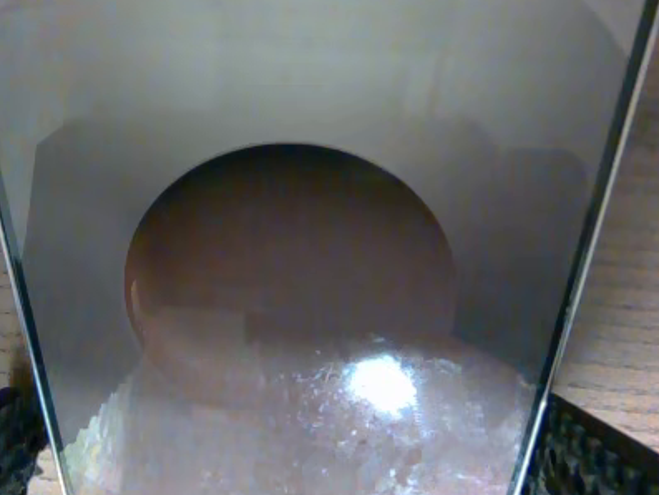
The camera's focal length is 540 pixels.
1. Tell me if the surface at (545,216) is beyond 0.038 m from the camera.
Yes
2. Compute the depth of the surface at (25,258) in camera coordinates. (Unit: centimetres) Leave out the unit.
7.1
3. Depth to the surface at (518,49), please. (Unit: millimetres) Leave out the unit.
65
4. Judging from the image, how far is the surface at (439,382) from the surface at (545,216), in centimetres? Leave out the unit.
2.9
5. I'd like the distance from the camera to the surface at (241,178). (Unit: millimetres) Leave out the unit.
69
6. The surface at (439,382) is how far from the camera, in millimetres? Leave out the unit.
85
